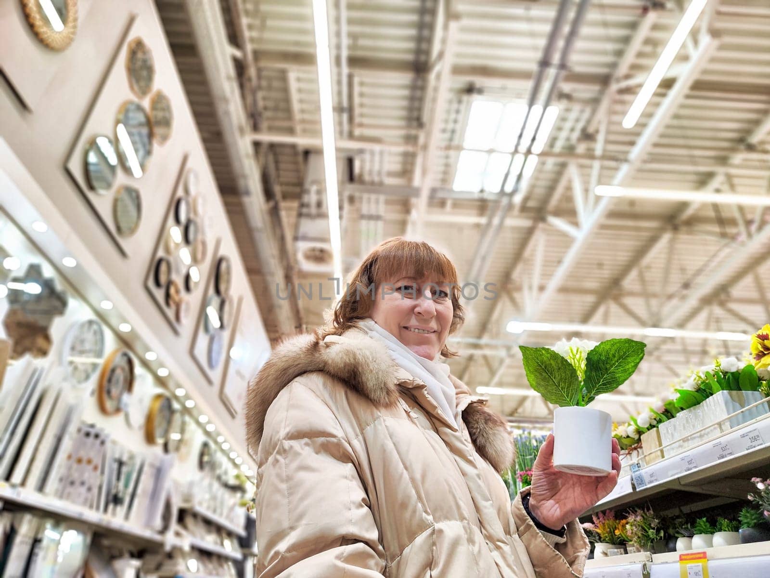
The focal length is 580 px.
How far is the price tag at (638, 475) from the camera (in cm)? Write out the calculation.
Endpoints: (633, 464), (641, 488)
True size ~ 6.8 cm
Size in pixels = sqrt((641 - 633)**2 + (488 - 464)**2) = 25 px
Depth = focal length * true size / size in pixels = 580 * 6.8 / 25 = 157.8 cm
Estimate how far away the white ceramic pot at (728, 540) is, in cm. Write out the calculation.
Endpoints: (712, 540), (740, 536)
True size ~ 6.1 cm
Size in pixels = sqrt((740 - 712)**2 + (540 - 536)**2) = 28 px
Depth = focal length * true size / size in pixels = 580 * 6.1 / 28 = 126.4 cm
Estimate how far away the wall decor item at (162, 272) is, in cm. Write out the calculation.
Endpoints: (164, 257), (159, 288)
True size ~ 25.2 cm
Size in pixels = sqrt((164 - 159)**2 + (288 - 257)**2) = 31 px
Depth = focal length * true size / size in pixels = 580 * 25.2 / 31 = 471.5 cm
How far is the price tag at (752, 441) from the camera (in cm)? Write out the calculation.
Endpoints: (741, 446), (761, 436)
True size ~ 4.4 cm
Size in pixels = sqrt((761 - 741)**2 + (446 - 436)**2) = 22 px
Depth = focal length * true size / size in pixels = 580 * 4.4 / 22 = 116.0 cm
